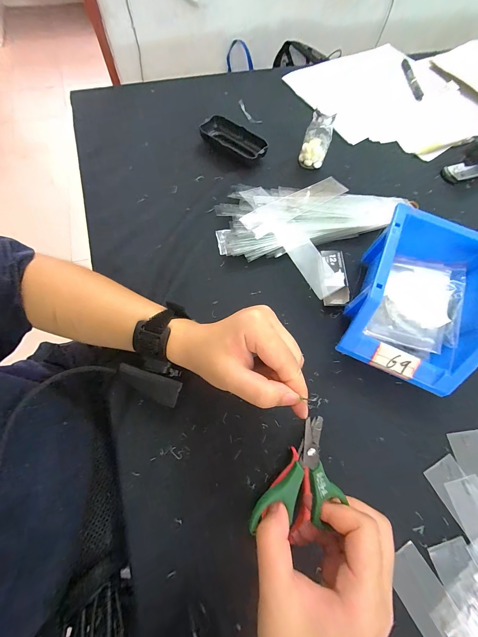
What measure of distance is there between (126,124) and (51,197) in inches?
49.73

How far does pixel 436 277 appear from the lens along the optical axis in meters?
0.314

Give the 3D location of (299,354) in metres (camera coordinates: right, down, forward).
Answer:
(0.050, 0.030, 0.214)

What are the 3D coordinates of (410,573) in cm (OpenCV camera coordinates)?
(16.3, 24.2, 24.7)

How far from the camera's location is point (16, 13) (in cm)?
143.6

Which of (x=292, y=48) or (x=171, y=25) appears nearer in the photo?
(x=292, y=48)

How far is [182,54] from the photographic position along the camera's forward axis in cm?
96.3

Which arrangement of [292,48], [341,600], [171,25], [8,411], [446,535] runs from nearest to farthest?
1. [341,600]
2. [8,411]
3. [446,535]
4. [292,48]
5. [171,25]

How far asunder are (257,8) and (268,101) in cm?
84.1

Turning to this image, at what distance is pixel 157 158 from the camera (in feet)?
1.392

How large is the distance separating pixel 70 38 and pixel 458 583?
2.565 m

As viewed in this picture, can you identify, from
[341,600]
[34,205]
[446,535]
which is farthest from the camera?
[34,205]

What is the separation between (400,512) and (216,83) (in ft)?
2.268

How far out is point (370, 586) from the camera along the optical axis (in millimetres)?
159

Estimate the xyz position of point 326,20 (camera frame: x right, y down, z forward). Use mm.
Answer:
(337, -1145, 996)

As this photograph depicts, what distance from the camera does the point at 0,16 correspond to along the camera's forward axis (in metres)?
1.439

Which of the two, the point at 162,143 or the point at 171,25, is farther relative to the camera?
the point at 171,25

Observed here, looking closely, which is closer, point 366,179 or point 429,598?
point 429,598

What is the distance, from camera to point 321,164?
422 mm

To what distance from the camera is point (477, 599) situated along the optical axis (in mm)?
235

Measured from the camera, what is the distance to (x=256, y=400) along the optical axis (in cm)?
19.3

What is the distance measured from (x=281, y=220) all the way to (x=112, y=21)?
1.075 meters

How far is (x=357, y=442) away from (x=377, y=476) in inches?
1.42
